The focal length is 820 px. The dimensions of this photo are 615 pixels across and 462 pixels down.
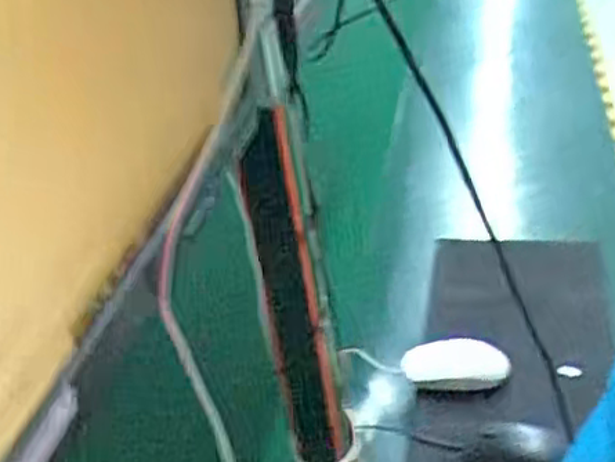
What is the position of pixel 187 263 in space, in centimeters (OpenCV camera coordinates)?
(-9.0, 2.4, 62.0)

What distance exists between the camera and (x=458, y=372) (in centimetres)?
88.0

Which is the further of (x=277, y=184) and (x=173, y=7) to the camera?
(x=277, y=184)

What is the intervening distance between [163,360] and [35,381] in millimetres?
133

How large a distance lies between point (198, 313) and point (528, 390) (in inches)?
15.26

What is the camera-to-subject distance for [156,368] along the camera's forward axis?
1.435 ft

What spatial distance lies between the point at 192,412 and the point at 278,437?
12.51 inches

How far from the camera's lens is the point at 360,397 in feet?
3.052

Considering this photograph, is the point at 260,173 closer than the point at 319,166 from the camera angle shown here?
Yes

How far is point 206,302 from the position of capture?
2.157 feet

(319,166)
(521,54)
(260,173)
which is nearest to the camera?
(260,173)

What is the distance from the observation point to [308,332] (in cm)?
73.4

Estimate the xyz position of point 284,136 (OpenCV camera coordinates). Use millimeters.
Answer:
(-16, -65, 568)

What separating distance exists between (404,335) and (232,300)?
796 mm

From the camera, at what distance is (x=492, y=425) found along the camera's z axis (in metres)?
0.806

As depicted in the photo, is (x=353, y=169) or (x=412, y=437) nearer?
(x=412, y=437)

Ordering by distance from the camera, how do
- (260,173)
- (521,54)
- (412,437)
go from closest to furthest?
(260,173) → (412,437) → (521,54)

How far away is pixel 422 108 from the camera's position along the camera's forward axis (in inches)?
58.86

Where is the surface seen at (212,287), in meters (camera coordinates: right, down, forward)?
(-0.074, 0.044, 0.647)

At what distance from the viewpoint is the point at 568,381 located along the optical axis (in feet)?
2.866

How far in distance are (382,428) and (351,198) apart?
556 millimetres

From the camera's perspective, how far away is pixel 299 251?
67.7 cm

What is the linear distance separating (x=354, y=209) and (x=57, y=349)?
3.482 ft
